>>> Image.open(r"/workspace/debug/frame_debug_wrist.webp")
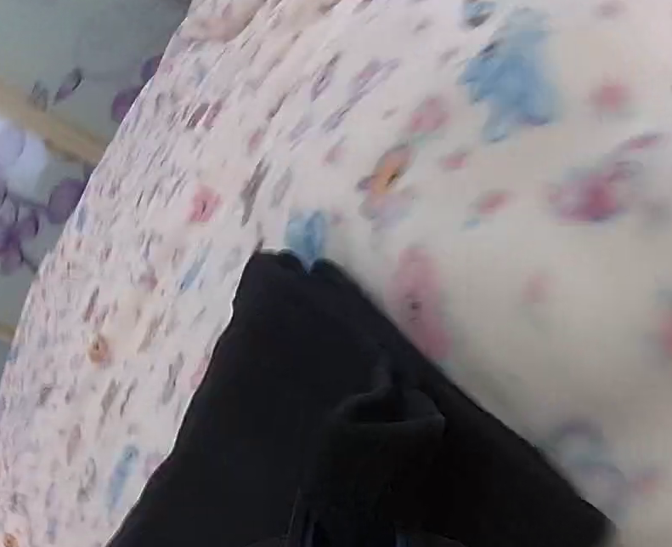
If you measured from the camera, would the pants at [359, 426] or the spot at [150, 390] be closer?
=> the pants at [359, 426]
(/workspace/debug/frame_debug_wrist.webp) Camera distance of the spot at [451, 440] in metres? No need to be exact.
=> 0.11m
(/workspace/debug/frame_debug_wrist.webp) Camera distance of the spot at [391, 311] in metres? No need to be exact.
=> 0.15m
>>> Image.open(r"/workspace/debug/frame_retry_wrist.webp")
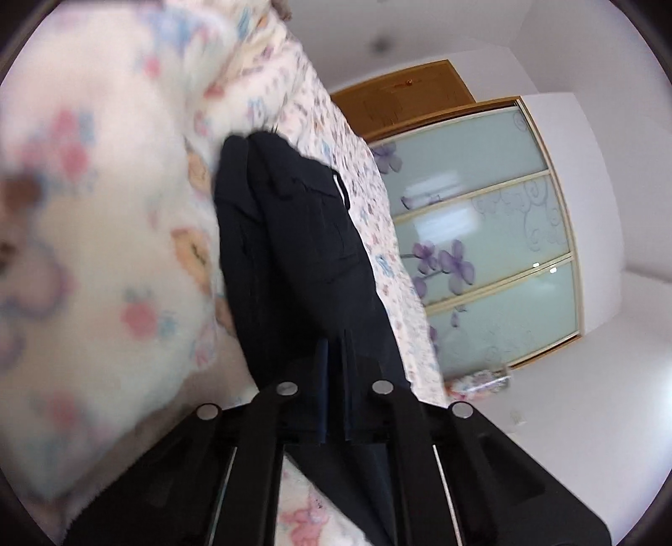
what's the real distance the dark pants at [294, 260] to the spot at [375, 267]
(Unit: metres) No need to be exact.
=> 0.39m
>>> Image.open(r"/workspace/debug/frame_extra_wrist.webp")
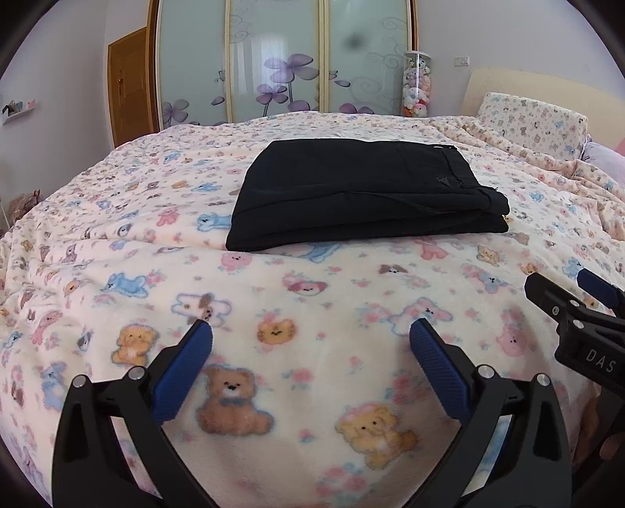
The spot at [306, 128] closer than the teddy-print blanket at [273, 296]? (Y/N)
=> N
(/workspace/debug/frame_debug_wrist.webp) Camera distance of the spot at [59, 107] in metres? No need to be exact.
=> 1.77m
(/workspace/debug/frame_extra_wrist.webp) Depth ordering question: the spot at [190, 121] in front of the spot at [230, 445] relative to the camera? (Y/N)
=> N
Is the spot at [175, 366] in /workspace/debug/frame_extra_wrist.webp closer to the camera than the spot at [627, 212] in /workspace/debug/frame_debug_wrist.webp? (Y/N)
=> Y
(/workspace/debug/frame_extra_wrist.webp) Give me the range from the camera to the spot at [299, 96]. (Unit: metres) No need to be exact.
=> 1.79m
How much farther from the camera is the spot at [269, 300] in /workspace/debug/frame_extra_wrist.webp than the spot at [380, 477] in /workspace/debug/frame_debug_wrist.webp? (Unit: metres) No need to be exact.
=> 0.06m
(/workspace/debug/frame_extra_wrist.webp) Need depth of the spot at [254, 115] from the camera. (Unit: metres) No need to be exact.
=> 1.85m
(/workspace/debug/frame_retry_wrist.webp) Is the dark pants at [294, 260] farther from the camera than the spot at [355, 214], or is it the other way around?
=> the spot at [355, 214]
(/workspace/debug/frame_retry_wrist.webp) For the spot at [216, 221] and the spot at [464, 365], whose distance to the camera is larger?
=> the spot at [464, 365]
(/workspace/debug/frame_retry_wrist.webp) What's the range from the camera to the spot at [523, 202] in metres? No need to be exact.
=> 1.81m
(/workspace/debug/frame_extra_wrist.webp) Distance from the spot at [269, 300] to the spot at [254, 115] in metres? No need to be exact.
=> 2.19m
